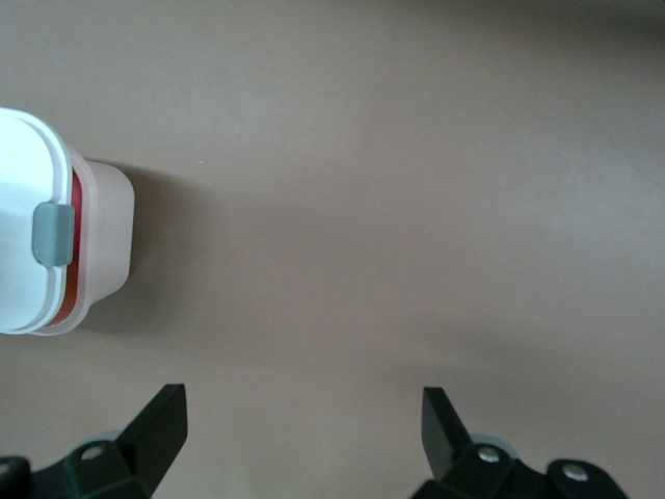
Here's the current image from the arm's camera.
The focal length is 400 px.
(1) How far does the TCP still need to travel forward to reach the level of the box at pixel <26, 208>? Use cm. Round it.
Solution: Looks like 28cm.
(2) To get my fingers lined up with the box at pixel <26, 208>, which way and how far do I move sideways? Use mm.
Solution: Estimate: 320mm to the left.
